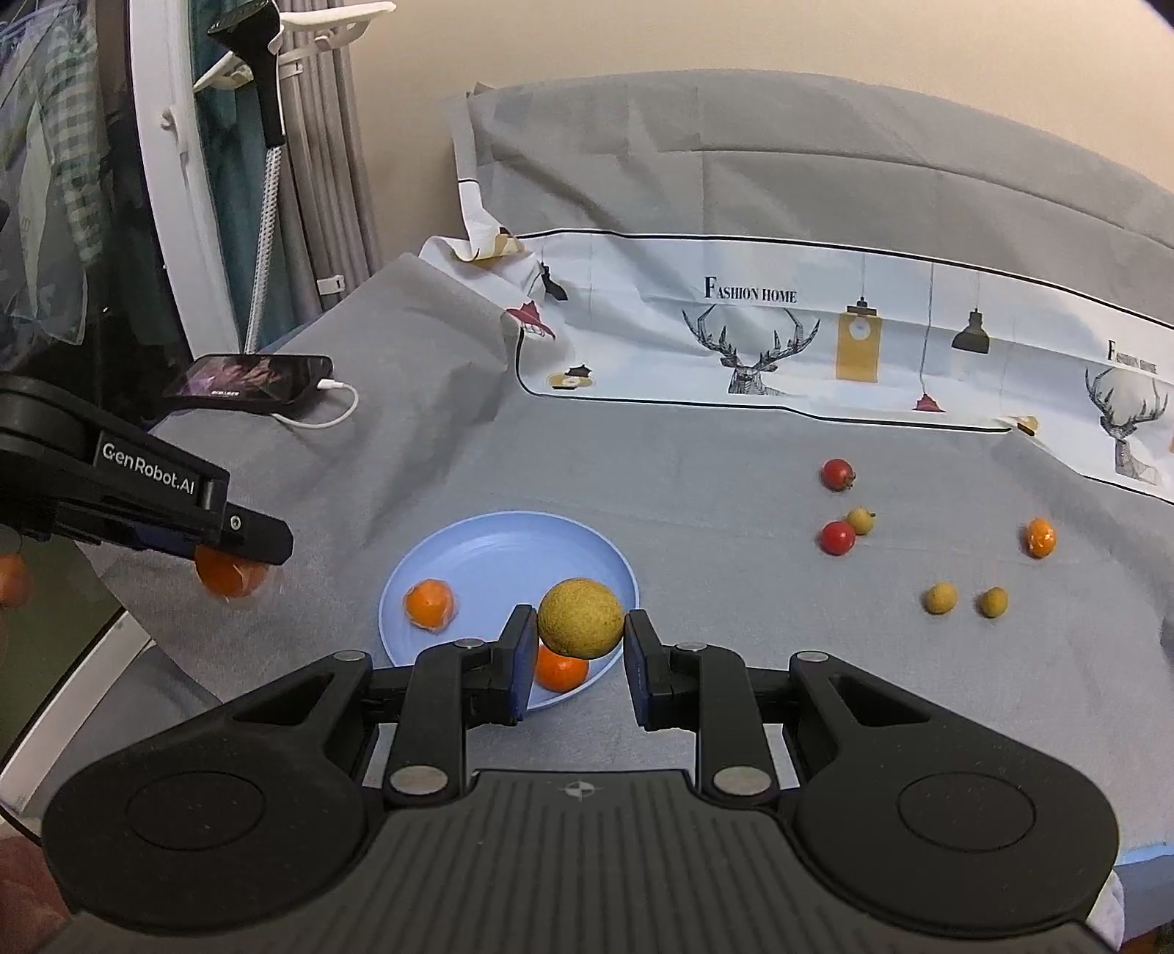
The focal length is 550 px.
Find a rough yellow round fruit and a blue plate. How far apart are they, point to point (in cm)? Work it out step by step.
Rough yellow round fruit: at (580, 614), depth ≈ 13.0 cm
Blue plate: at (499, 561), depth ≈ 45.1 cm
Gap across the image ≈ 7.5 cm
Depth gap = 45.1 - 13.0 = 32.1 cm
Total distance = √(gap across the image² + depth gap²) = √(7.5² + 32.1²) = 33.0 cm
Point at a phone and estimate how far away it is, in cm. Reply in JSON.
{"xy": [230, 382], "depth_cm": 39.1}
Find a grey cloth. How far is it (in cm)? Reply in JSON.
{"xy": [805, 157], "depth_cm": 55.9}
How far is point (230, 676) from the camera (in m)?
0.29
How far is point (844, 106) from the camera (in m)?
0.51
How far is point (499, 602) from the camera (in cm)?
41.9
